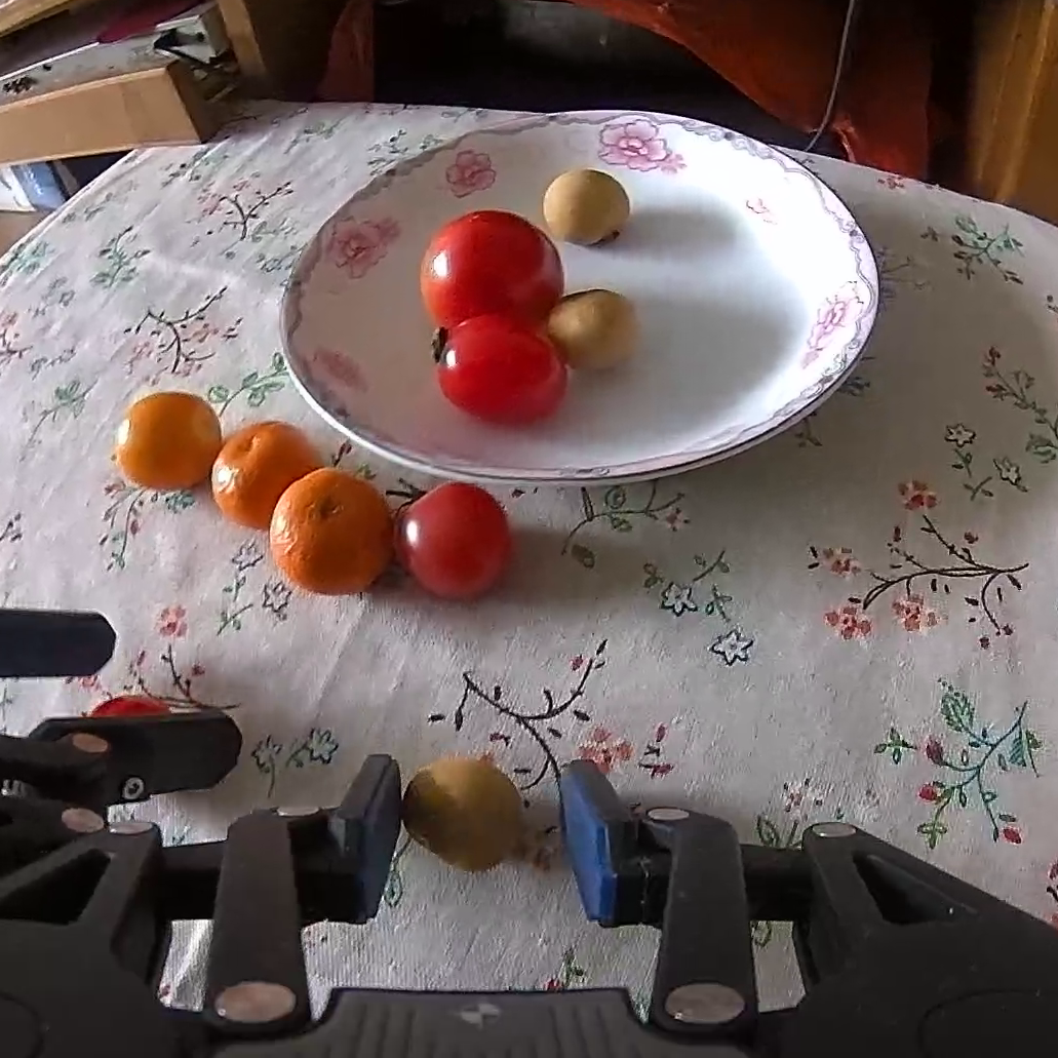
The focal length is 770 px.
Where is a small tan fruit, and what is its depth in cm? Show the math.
Location: (463, 810)
Endpoints: (416, 772), (517, 850)
Apparent span = sqrt((517 - 416)^2 + (850 - 772)^2) = 128 px
Real span ≈ 2.4 cm
Distance from the camera = focal length * real span / apparent span = 770 * 2.4 / 128 = 14.4 cm
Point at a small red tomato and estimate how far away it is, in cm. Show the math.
Location: (452, 532)
Endpoints: (425, 495), (486, 590)
Apparent span = sqrt((486 - 425)^2 + (590 - 495)^2) = 113 px
Real span ≈ 2.8 cm
Distance from the camera = focal length * real span / apparent span = 770 * 2.8 / 113 = 19.1 cm
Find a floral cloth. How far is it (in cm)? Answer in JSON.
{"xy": [953, 620], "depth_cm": 16.5}
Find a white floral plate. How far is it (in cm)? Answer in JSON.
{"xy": [748, 272], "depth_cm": 22.3}
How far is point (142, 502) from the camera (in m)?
0.237
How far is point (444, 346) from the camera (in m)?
0.202
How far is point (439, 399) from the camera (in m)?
0.218
